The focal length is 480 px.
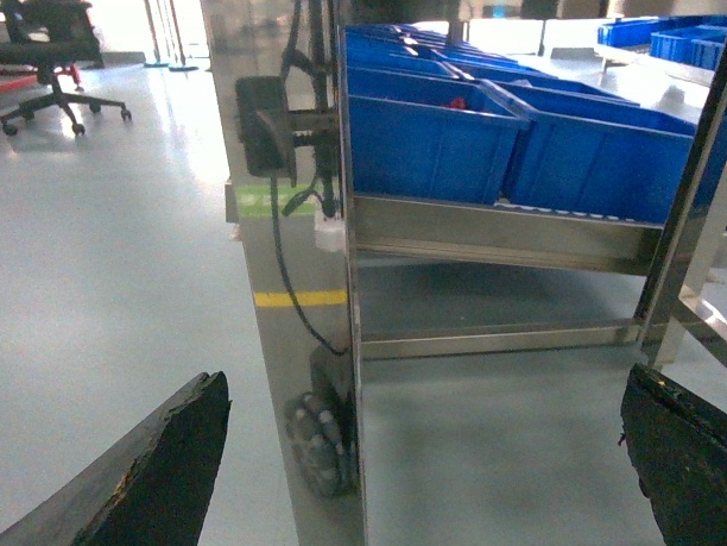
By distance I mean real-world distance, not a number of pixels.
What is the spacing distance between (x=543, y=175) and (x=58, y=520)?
0.91 metres

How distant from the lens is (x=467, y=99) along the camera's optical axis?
3.571 feet

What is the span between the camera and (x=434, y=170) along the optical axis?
842 millimetres

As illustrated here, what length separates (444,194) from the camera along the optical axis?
2.850ft

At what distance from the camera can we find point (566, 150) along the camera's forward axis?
0.84 m

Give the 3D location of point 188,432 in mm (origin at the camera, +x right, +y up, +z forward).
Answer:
(-31, -28, 84)

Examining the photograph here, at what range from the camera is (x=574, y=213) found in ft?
2.92

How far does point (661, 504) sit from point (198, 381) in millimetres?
92

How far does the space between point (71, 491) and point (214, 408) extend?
0.03 metres

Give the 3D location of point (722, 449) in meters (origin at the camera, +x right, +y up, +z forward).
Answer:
(0.056, -0.028, 0.072)

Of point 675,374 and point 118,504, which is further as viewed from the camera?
point 675,374

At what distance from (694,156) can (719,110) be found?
82 mm

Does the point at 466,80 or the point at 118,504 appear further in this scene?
the point at 466,80

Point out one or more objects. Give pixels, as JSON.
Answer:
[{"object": "wide steel post", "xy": [286, 220]}, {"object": "black cable", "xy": [286, 278]}]

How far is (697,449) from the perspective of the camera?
76mm

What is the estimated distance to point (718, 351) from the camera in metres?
0.71

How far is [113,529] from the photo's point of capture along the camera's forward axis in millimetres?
65

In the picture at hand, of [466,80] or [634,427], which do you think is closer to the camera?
[634,427]
